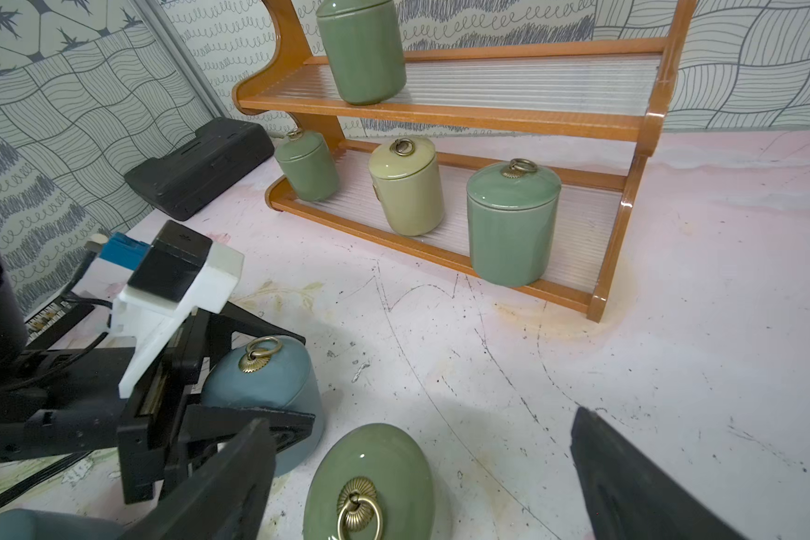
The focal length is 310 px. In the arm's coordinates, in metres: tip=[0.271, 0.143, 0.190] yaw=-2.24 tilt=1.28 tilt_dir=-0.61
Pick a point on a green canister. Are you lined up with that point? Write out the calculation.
Green canister: at (369, 484)
Where the gripper would land if lowered vertically: (473, 528)
Offset right in the image ≈ -0.047 m
Offset up in the image ≈ 0.008 m
Image right, in the arm's axes = (cos(yaw), sin(yaw)) = (cos(-2.24), sin(-2.24)) = (-0.620, -0.784)
Image up, in the arm's axes = (-sin(yaw), cos(yaw)) = (0.784, -0.620)
Move = offset right × image right + offset up × image up = -0.047 × (-0.620, -0.784) + 0.008 × (0.784, -0.620) = (0.035, 0.032) m
Target = tip + move = (0.271, 0.143) + (0.035, 0.032) = (0.306, 0.175) m
Distance to move = √(0.035² + 0.032²) = 0.047 m
Lined up (within 0.02 m)? 0.047 ≥ 0.02, so no
